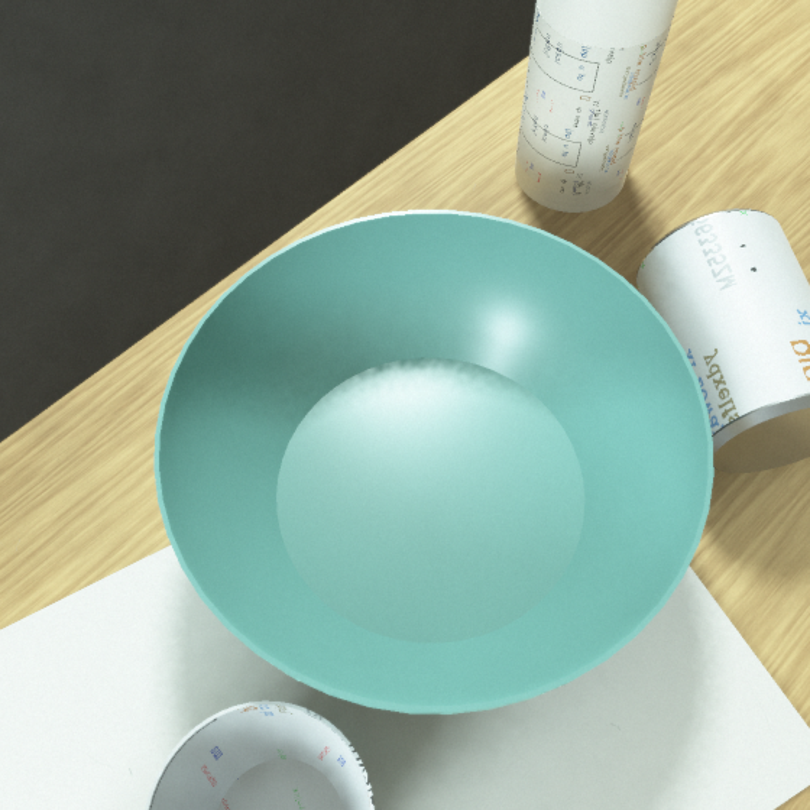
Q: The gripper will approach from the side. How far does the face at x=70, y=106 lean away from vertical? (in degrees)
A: 0 deg
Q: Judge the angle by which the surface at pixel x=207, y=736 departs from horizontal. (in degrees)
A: 82 deg
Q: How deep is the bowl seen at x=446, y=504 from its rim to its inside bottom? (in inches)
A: 2.7 inches
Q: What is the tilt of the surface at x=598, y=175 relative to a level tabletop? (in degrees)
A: 90 deg
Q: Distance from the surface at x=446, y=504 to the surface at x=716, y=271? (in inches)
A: 6.5 inches
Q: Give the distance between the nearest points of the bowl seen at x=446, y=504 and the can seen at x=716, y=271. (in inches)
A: 0.7 inches
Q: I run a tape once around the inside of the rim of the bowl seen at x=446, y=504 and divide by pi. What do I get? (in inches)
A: 8.8 inches
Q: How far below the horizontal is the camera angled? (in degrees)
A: 61 deg
